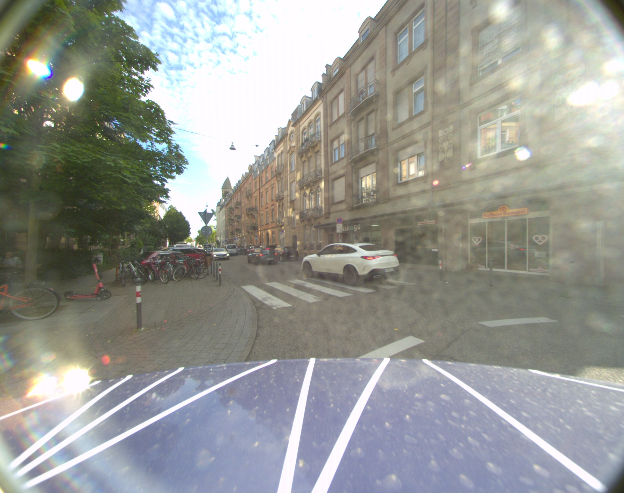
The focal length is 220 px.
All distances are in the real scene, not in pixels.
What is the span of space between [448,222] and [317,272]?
270 inches

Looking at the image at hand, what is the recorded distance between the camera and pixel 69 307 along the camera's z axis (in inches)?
238

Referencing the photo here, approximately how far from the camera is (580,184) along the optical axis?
6356 mm

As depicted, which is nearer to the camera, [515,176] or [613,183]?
[613,183]

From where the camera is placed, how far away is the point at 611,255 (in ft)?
21.6

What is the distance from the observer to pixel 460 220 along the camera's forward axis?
1016 centimetres

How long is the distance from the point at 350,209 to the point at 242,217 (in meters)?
42.1

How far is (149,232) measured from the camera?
1434 inches

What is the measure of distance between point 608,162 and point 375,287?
7847 millimetres

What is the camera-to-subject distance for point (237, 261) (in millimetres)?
24419

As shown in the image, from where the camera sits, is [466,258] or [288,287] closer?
[288,287]

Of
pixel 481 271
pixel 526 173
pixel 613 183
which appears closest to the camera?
pixel 613 183

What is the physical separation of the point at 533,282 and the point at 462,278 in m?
2.14

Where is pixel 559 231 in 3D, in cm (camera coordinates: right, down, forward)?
(833, -60, 740)

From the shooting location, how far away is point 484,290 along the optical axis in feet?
23.7

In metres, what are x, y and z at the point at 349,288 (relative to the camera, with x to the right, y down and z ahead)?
(1.39, 1.49, 8.34)

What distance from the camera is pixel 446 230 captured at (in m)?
10.7

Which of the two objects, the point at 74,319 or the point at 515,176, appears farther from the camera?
the point at 515,176

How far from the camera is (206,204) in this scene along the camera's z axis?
39200 millimetres

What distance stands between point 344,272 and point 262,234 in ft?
107

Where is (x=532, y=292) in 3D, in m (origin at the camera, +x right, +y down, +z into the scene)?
(6.79, 1.35, 6.77)

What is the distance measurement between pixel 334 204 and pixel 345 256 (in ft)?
38.7

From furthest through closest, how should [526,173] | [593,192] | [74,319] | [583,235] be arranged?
[526,173] > [583,235] > [593,192] > [74,319]
